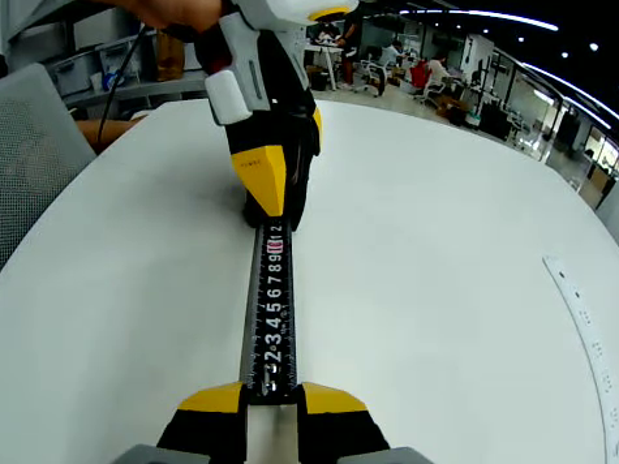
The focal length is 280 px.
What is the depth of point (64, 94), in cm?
101.7
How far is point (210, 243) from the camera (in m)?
0.202
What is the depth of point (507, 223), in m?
0.248
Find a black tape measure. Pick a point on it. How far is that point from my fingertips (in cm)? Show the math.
Where the fingertips would meet: at (284, 380), depth ≈ 12.5 cm
Black tape measure: at (269, 326), depth ≈ 13.8 cm
Forward = object depth - fingertip depth = 13.8 - 12.5 = 1.3 cm
Right of the fingertips ≈ -0.8 cm
Down from the fingertips ≈ -2.5 cm
Straight-line distance = √(forward² + right² + down²) = √(1.3² + (-0.8)² + (-2.5)²) = 2.9 cm
